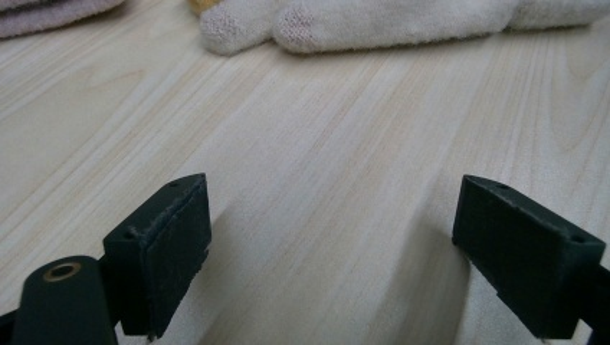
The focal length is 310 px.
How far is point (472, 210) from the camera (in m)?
0.081
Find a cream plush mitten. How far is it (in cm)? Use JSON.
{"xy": [312, 25], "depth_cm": 13.0}
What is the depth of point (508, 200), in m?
0.072
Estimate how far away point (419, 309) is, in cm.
9.2
